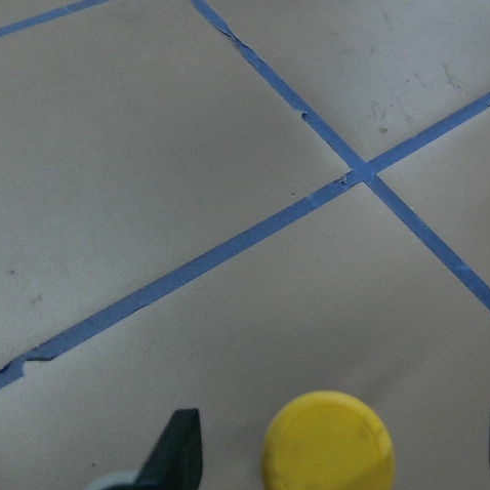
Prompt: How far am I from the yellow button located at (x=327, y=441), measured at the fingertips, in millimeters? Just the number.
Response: 27

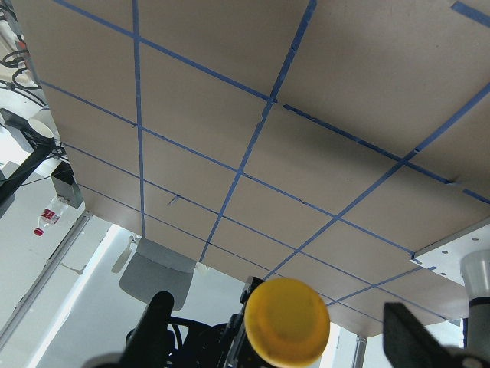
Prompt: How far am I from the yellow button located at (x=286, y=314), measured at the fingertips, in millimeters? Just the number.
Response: 92

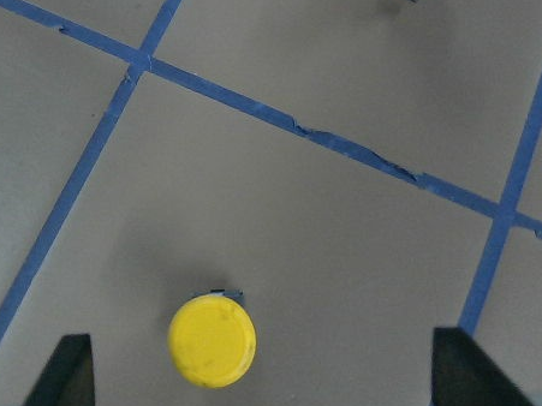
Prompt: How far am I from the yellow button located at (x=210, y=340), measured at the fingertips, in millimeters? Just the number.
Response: 87

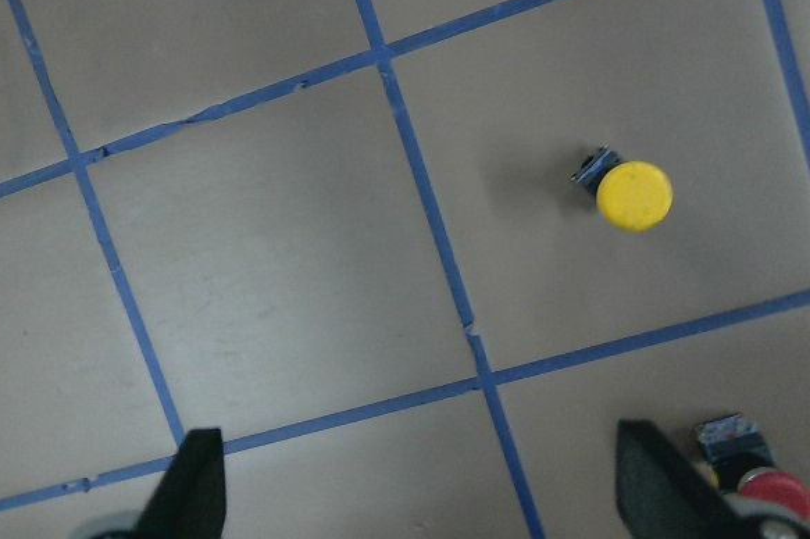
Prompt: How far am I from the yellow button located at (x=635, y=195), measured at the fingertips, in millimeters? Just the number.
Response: 238

